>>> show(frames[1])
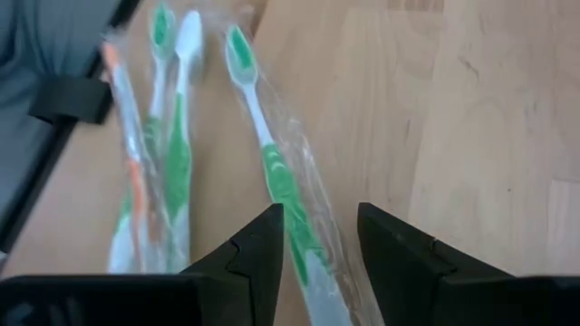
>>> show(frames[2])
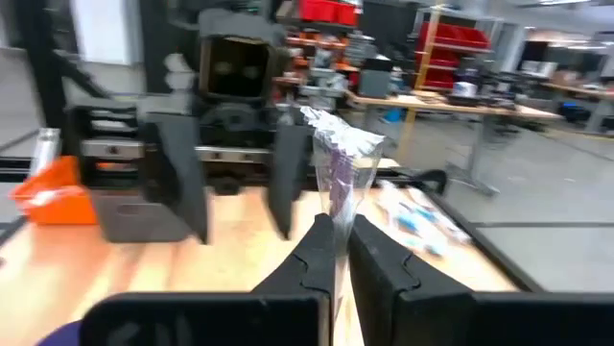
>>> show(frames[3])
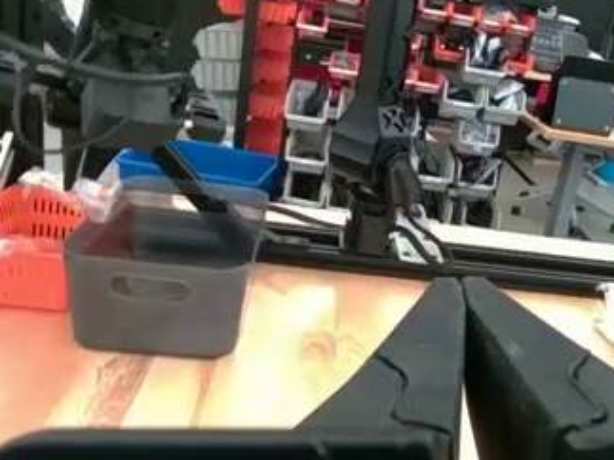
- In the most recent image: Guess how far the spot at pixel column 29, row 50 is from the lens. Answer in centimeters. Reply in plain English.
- Somewhere near 43.1 centimeters.
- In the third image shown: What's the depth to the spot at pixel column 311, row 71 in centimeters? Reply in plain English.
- The camera is 242.2 centimeters from the spot at pixel column 311, row 71.
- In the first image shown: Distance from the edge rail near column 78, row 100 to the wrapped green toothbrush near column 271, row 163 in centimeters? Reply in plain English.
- That's roughly 12.3 centimeters.
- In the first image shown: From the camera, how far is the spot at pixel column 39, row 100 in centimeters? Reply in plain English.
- Roughly 17.4 centimeters.
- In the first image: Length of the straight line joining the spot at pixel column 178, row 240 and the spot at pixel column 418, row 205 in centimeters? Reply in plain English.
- Around 9.9 centimeters, point to point.
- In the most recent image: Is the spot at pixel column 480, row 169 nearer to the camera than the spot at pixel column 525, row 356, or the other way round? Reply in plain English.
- The spot at pixel column 525, row 356 is closer.
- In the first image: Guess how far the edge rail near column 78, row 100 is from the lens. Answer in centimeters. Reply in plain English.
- Depth: 16.5 centimeters.
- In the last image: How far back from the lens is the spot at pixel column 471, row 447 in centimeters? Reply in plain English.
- I'd say 42.8 centimeters.
